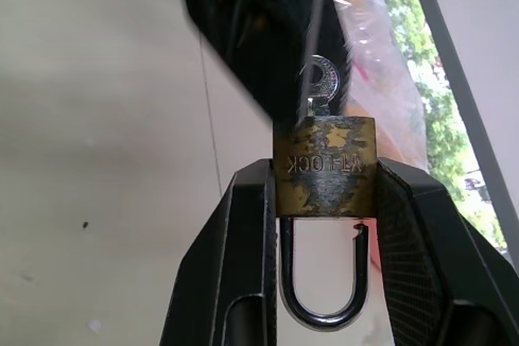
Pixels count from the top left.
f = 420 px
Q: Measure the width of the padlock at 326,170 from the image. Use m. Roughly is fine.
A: 0.02
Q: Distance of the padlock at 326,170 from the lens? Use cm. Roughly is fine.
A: 9
